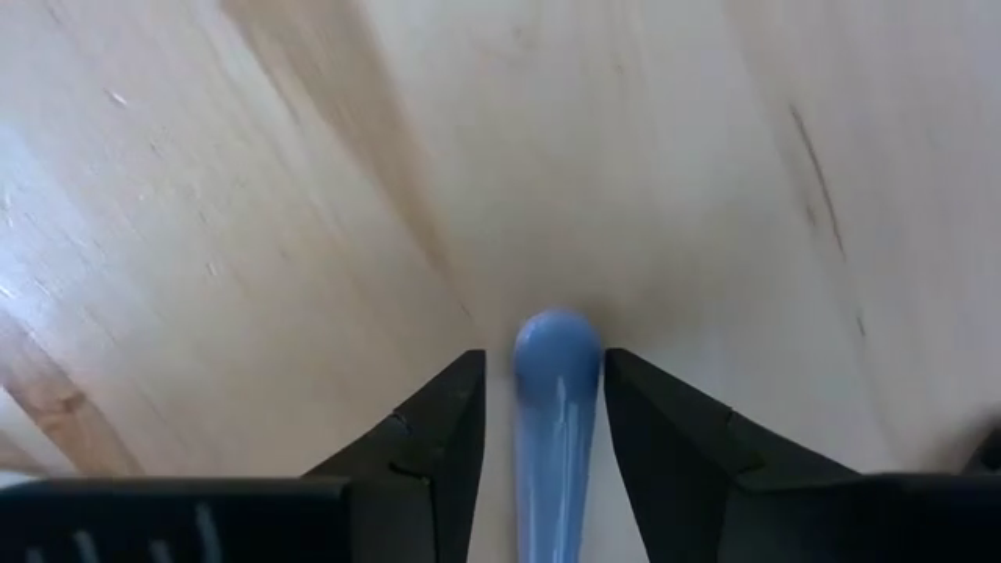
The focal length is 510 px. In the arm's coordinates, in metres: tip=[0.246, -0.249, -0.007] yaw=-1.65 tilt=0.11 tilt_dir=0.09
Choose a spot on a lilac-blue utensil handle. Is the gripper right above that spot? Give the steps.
Lilac-blue utensil handle: at (557, 410)
Where the gripper would land: (550, 372)
Gap right in the image ≈ 0.002 m
Gap up in the image ≈ -0.009 m
Image right, in the arm's axes = (cos(yaw), sin(yaw)) = (cos(-1.65), sin(-1.65)) = (-0.079, -0.997)
Image up, in the arm's axes = (-sin(yaw), cos(yaw)) = (0.997, -0.079)
Move = gap right · image right + gap up · image up = 0.002 · (-0.079, -0.997) + (-0.009) · (0.997, -0.079) = (-0.009, -0.001) m
Goal = tip + move = (0.246, -0.249) + (-0.009, -0.001) = (0.237, -0.250) m
Length of the move = √((-0.009)² + (-0.001)²) = 0.009 m
Lined up (within 0.02 m)? 0.009 < 0.02, so yes
